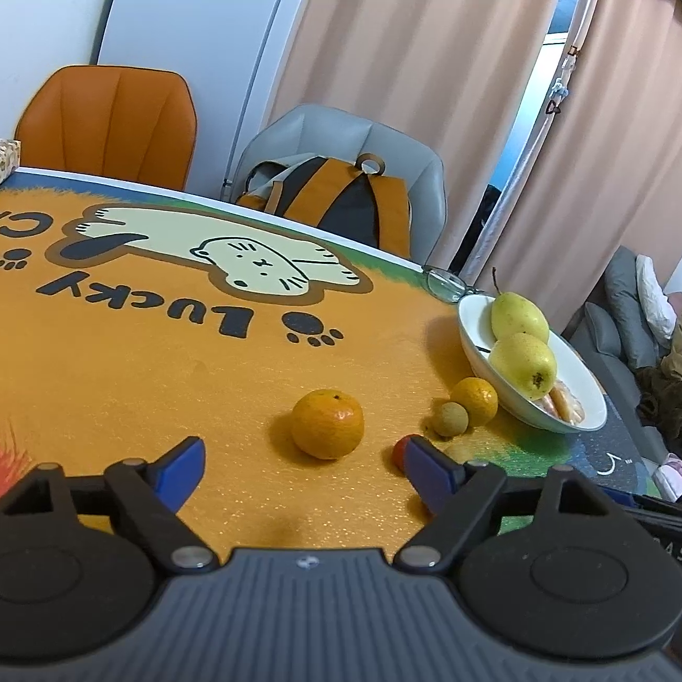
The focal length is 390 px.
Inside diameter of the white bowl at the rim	19.6 centimetres
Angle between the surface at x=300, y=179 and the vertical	60 deg
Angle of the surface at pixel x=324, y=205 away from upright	54 deg
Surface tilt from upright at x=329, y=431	33 deg
